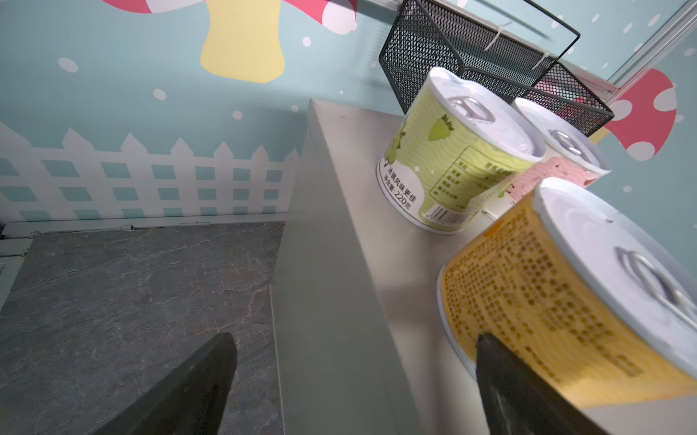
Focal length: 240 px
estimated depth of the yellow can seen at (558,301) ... 8 centimetres
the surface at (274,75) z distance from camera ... 36 centimetres
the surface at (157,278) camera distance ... 39 centimetres
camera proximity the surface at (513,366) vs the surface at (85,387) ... the surface at (513,366)
